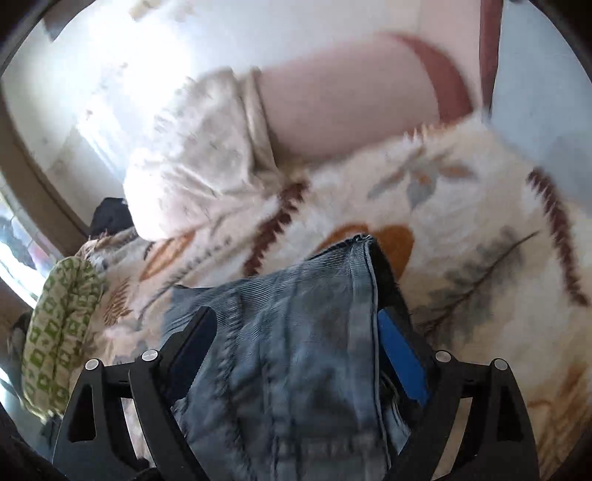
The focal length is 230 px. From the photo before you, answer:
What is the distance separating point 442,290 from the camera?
16.4 centimetres

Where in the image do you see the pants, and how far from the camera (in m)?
(296, 352), 0.119 m

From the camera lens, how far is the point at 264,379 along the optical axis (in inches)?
4.57

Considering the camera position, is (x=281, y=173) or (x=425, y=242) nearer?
(x=425, y=242)

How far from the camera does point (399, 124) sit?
13.71 inches

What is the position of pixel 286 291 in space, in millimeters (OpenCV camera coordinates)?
(-5, 30, 150)

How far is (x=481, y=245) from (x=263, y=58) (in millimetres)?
688

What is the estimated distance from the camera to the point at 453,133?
29.3cm

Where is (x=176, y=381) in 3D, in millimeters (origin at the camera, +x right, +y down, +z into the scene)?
(-43, 49, 64)

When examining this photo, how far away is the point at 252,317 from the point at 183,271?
0.250 metres

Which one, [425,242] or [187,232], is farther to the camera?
[187,232]

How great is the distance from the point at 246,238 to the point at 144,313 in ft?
0.734

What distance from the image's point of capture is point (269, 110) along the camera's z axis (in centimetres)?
37.3

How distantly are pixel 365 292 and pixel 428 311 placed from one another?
80 mm

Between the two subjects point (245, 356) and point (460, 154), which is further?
point (460, 154)

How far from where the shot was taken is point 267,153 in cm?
38.4

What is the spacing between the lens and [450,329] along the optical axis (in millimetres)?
141

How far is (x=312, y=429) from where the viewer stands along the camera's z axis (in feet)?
0.316
